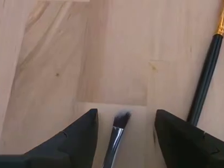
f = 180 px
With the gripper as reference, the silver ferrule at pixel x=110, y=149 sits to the left.
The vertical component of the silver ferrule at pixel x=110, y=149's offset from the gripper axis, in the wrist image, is 1.0 cm down.
